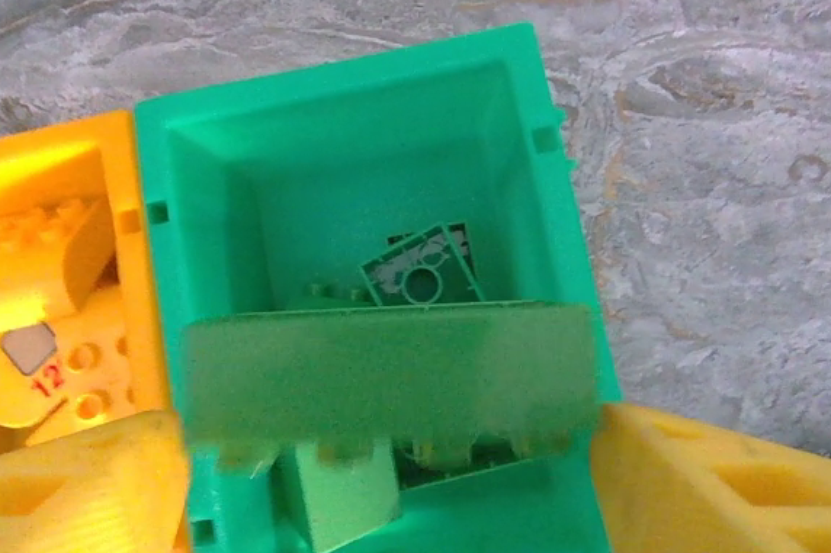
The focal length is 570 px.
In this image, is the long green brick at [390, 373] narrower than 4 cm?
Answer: Yes
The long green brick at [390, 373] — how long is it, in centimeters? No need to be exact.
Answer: 6 cm
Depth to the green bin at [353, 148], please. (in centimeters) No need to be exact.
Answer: 21 cm
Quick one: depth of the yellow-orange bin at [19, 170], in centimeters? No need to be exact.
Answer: 18 cm
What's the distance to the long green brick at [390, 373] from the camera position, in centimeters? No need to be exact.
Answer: 8 cm
